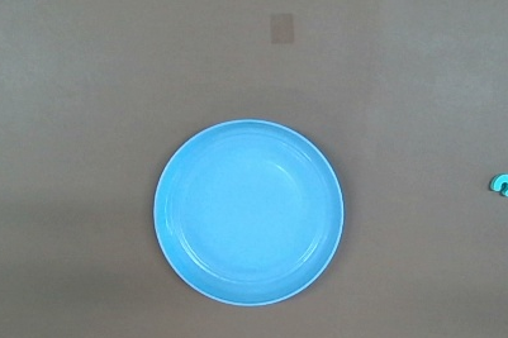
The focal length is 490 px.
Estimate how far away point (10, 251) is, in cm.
55.2
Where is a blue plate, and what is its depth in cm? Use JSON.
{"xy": [250, 208], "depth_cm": 53.4}
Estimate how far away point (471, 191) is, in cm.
52.9
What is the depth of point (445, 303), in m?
0.55
